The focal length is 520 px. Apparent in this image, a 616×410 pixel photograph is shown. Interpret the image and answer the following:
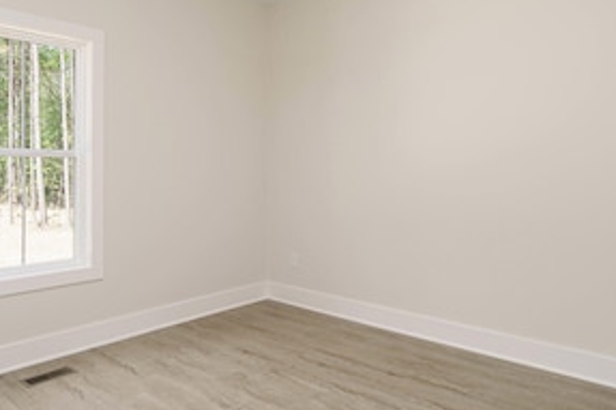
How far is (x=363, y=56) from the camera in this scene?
13.2ft

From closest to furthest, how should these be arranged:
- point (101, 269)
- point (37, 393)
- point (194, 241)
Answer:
1. point (37, 393)
2. point (101, 269)
3. point (194, 241)

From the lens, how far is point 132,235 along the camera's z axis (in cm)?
369

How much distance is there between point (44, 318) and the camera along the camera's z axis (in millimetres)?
3200

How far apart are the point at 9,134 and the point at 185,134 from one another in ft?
4.22

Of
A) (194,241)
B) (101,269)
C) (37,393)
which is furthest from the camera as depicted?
(194,241)

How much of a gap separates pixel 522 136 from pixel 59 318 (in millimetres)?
3118

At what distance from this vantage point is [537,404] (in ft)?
9.24

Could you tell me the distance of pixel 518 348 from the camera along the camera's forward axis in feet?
11.1

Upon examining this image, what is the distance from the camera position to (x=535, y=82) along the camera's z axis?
10.5 ft

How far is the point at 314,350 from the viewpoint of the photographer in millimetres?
3505

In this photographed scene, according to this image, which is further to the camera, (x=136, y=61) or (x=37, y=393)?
(x=136, y=61)

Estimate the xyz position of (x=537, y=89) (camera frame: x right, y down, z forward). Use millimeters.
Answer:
(1375, -717, 3208)

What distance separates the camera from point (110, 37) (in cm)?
343

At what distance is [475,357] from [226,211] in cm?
218

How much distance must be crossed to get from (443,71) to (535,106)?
2.18 feet

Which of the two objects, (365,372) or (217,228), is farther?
(217,228)

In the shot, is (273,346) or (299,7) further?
(299,7)

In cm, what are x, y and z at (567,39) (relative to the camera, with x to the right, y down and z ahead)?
(150, -98, 308)

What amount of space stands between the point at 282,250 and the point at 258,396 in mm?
1971

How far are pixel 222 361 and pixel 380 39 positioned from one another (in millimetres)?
2542

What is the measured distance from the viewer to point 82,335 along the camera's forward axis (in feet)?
11.1

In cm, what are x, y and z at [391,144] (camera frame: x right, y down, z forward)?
(61, -46, 390)
